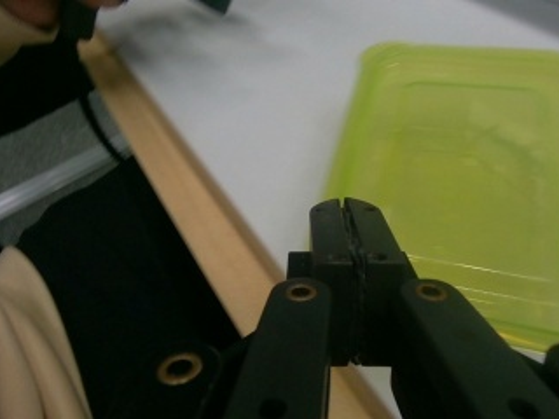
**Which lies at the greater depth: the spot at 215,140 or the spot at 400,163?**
The spot at 215,140.

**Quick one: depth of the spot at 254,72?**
11.7 inches.

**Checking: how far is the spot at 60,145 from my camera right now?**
49.9 inches.

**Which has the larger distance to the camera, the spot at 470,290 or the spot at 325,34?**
The spot at 325,34.

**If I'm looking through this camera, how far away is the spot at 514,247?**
7.1 inches.

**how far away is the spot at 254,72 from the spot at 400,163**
5.6 inches.

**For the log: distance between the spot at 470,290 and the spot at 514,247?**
1.4 inches.

